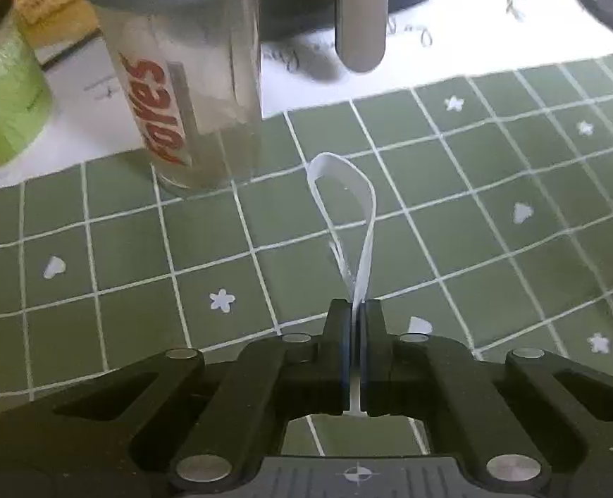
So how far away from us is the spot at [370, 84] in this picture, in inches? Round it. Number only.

14

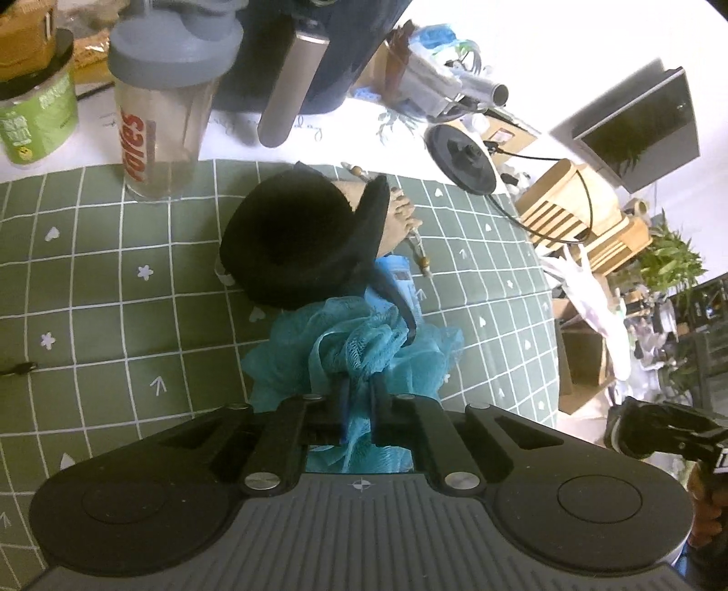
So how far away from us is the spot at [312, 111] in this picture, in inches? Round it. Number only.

15

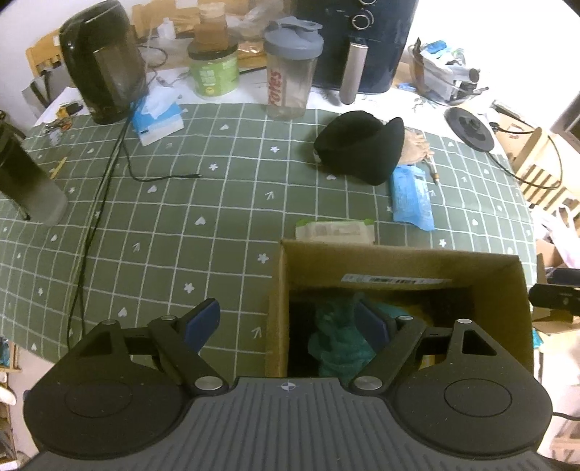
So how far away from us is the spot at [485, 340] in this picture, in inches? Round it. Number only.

3

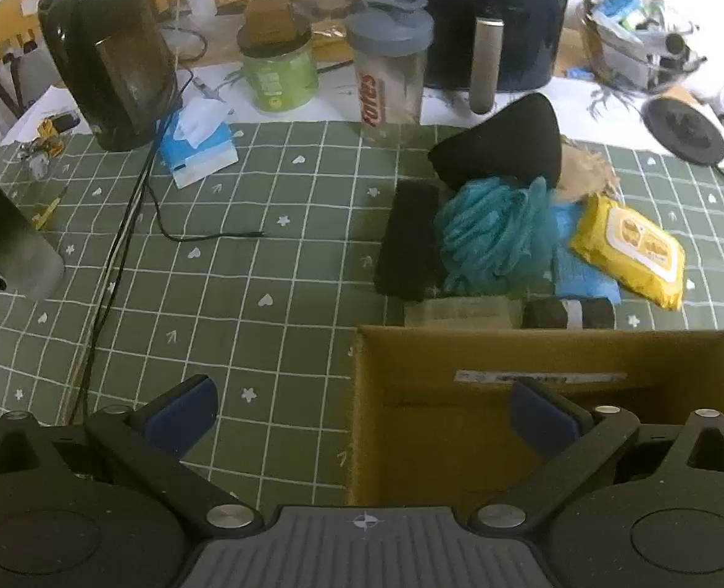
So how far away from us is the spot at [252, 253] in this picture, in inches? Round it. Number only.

19

